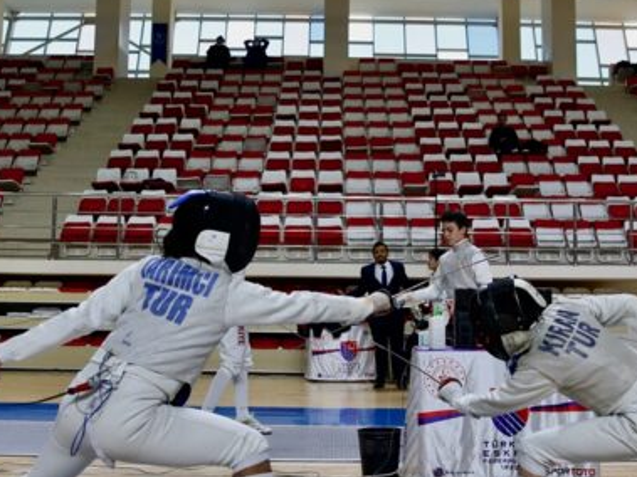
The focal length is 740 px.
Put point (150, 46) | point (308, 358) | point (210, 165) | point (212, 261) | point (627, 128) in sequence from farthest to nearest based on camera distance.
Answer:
point (150, 46) → point (627, 128) → point (210, 165) → point (308, 358) → point (212, 261)

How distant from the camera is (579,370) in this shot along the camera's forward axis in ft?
9.35

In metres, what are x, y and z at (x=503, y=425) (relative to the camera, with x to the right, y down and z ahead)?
(1.06, 1.08, 4.19)

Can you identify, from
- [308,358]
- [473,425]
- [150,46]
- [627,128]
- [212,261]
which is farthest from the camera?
[150,46]

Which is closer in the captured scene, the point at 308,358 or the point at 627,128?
the point at 308,358

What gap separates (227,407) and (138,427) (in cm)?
532

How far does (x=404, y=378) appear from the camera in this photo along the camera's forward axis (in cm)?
919

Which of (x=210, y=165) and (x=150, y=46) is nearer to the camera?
(x=210, y=165)

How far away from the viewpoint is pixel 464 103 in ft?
56.1

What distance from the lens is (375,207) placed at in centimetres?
1165

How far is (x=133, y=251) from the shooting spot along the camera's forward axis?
36.5 ft

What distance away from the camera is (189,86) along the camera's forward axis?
1878 cm

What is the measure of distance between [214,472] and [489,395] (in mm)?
2555

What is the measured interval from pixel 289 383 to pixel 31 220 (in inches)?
229

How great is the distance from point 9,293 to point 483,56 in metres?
20.5

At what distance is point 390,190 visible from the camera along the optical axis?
41.6 feet

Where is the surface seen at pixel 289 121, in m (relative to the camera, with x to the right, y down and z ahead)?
(-0.60, -2.53, 16.14)

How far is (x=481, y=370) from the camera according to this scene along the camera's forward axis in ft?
15.2

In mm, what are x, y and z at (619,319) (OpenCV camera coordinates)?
(1241, 336, 2985)

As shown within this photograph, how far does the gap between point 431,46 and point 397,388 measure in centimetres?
2051

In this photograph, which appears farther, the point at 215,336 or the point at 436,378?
the point at 436,378

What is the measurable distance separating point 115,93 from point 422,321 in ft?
50.7

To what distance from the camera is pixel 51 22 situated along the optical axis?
28.5 meters
